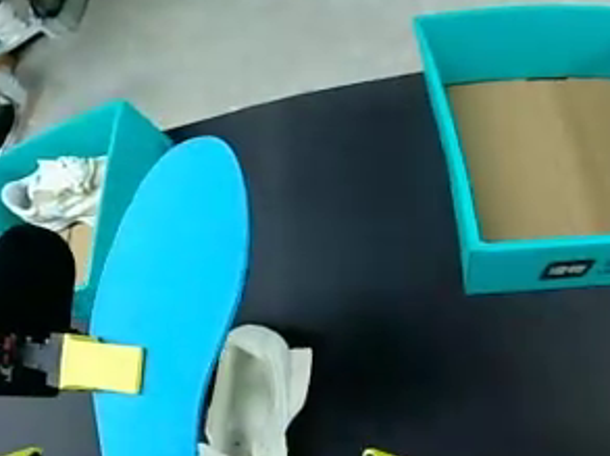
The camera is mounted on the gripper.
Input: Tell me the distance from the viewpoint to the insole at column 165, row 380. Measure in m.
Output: Approx. 0.174 metres
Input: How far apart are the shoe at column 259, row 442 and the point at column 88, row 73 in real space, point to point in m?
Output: Approx. 2.593 metres
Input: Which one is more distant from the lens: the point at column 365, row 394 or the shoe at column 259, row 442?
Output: The point at column 365, row 394
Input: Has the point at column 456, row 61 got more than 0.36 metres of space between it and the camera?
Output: Yes
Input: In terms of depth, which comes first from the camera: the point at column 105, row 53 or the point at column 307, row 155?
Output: The point at column 307, row 155
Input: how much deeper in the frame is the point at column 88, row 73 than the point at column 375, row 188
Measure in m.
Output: Approx. 1.764 metres
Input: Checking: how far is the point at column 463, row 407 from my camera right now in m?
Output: Approx. 0.432 metres
